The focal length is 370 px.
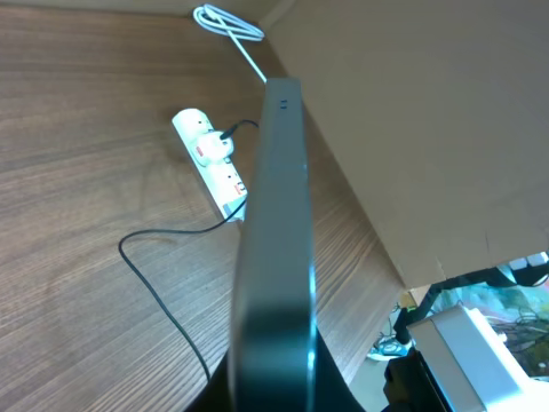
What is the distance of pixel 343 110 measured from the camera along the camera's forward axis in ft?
2.959

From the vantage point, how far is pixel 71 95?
0.529 m

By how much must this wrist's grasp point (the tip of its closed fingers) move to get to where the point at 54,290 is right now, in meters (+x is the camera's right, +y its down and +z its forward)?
(-0.253, 0.063, 0.331)

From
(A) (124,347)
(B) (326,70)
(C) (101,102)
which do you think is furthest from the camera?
(B) (326,70)

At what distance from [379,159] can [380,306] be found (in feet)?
1.134

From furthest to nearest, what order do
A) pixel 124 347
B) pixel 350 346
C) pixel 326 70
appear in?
pixel 326 70 > pixel 350 346 > pixel 124 347

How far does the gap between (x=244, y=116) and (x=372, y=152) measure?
32.9cm

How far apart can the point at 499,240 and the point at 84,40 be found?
34.68 inches

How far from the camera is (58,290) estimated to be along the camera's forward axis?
1.407ft

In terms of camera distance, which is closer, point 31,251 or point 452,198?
point 31,251

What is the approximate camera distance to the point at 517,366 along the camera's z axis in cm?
12.1

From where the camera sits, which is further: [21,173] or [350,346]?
[350,346]

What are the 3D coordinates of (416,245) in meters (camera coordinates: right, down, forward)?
(0.351, 0.097, 0.905)

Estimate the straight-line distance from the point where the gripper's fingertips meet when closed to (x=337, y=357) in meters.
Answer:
0.665

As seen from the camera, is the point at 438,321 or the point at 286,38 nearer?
the point at 438,321

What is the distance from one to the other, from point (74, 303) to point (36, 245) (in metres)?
0.081

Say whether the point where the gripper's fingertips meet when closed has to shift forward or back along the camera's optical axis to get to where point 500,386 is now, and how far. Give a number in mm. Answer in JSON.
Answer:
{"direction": "forward", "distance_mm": 21}

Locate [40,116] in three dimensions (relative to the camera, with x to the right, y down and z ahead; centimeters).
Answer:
(-30.8, -11.8, 48.9)

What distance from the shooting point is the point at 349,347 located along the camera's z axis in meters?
0.728

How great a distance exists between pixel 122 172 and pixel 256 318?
53.3 centimetres

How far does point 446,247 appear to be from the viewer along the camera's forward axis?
864 millimetres

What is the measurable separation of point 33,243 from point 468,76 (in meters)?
0.790

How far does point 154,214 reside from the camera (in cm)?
54.9

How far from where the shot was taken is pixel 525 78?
0.679 metres

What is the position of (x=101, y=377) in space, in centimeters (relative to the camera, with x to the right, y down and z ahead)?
(-19.9, 19.7, 42.5)

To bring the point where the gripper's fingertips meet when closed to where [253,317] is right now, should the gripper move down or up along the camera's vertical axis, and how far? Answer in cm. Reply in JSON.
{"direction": "up", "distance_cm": 1.7}

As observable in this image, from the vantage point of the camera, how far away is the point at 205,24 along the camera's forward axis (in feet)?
2.581
